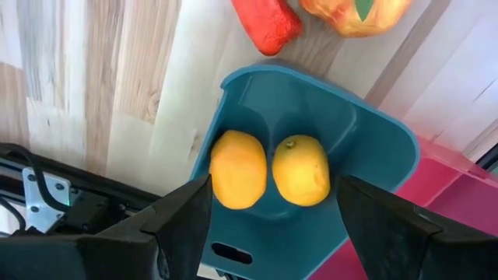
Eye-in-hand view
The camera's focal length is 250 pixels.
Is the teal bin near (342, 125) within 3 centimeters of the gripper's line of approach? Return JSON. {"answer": false}
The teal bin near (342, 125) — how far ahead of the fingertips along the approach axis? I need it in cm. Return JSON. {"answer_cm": 14.2}
